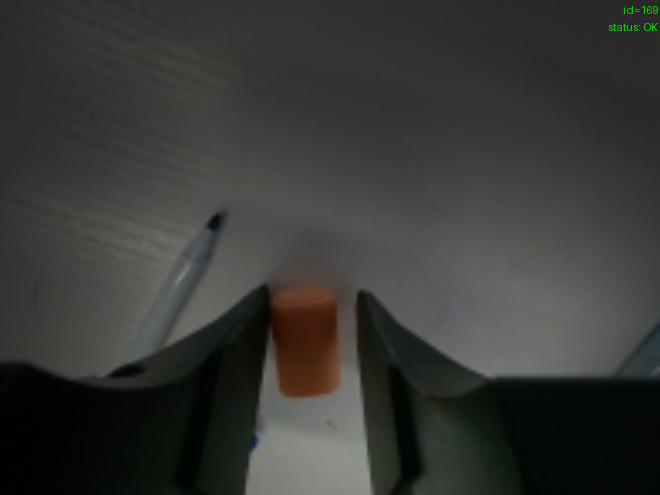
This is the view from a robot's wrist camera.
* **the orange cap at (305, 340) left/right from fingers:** left by 0.2 cm
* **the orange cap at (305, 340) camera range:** 14.3 cm
